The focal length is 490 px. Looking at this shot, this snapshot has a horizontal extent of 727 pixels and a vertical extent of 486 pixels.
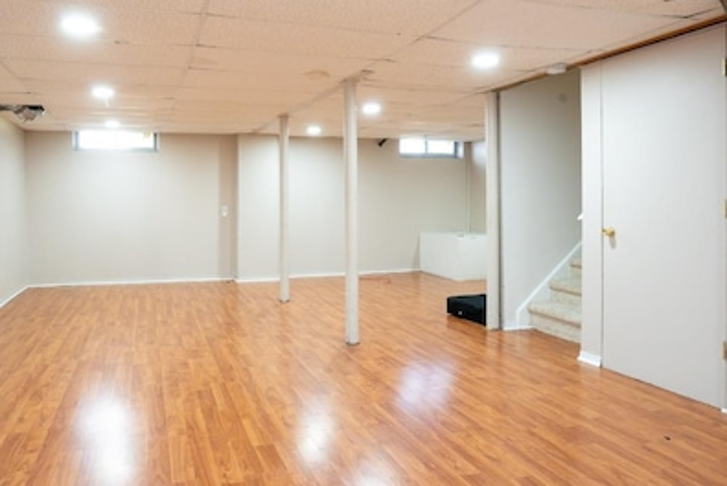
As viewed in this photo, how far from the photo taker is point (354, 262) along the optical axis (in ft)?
15.5

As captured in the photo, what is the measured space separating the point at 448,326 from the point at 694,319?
2.31 metres

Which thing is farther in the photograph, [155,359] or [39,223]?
[39,223]

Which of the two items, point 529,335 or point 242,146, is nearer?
point 529,335

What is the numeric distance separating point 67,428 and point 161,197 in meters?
5.44

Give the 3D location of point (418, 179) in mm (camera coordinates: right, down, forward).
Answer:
(965, -1223, 9303)

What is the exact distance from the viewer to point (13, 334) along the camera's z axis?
4.60 meters

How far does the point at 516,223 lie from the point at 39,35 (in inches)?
177

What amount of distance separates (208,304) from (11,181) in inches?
128

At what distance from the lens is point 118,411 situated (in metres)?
3.01

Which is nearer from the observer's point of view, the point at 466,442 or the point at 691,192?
the point at 466,442

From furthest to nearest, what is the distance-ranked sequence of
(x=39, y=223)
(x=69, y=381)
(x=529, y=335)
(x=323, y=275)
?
(x=323, y=275) → (x=39, y=223) → (x=529, y=335) → (x=69, y=381)

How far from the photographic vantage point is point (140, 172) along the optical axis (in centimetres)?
748

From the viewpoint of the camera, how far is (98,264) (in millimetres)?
7405

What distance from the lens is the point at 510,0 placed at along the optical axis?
2.65 metres

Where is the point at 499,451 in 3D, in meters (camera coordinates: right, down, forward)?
(0.68, 1.08, 2.78)

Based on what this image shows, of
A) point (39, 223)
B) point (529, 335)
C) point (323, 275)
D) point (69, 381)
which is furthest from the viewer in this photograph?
point (323, 275)

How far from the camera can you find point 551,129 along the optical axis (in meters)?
5.39

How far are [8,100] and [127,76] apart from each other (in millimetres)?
1913

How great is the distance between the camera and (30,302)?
19.7 ft

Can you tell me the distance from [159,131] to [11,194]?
223 centimetres

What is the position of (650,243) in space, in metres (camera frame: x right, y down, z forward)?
(2.00, -0.02, 3.79)

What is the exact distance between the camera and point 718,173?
3357 millimetres
